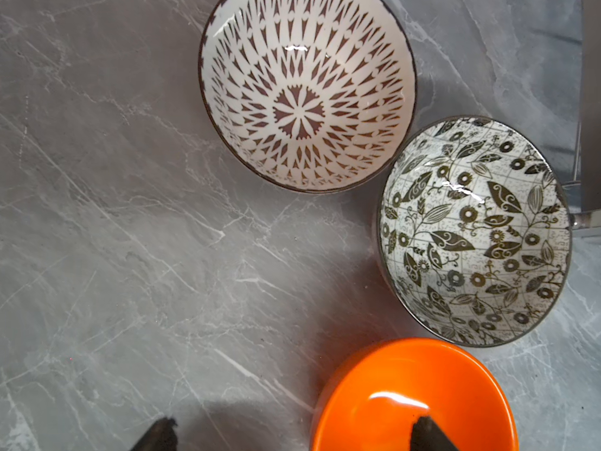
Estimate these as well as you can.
**After exchanging the two side halves of this picture, would the right half contain the leaf-patterned bowl at (x=472, y=216)?
A: yes
B: no**
B

**Would panning the wrist camera slightly left bring the orange bowl at (x=400, y=381) nearer the image centre?
A: yes
B: no**
B

